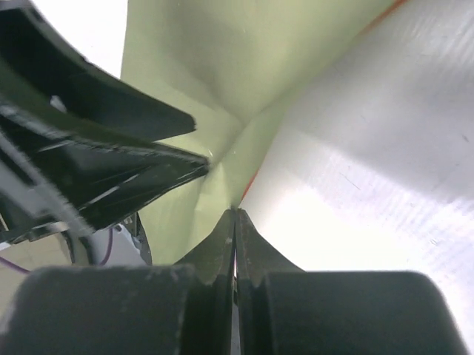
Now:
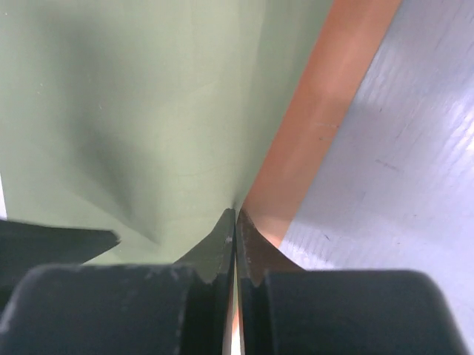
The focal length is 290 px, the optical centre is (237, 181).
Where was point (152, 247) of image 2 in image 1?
[256, 148]
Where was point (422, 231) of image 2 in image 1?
out of view
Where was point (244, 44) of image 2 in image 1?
out of view
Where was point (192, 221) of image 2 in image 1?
[306, 120]
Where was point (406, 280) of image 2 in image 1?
on the gripper
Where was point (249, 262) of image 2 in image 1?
on the gripper
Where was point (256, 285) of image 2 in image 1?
on the gripper
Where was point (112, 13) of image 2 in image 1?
out of view
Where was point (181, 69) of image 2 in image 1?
out of view
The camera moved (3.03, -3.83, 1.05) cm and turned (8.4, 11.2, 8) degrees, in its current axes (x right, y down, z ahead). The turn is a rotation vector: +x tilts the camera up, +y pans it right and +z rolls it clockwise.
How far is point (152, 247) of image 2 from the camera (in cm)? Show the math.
In image 1: (256, 148)
Lens distortion: small
Without the rotation = (256, 148) rotated by (-8.4, -11.2, -8) degrees = (197, 192)
Parallax in y = 192 - 247 = -55 px
Pixels from centre = 192 - 181 = 11 px
Depth = (focal length × move down - pixels from centre × move ahead) / parallax = (290 × (-3.83) - 11 × 1.05) / (-55) = (-1110.7 - 11.55) / (-55) = -1122.25 / (-55) = 20.4 cm
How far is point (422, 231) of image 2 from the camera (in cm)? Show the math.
In image 1: out of view, so can't triangulate
Depth ≈ 11.3 cm
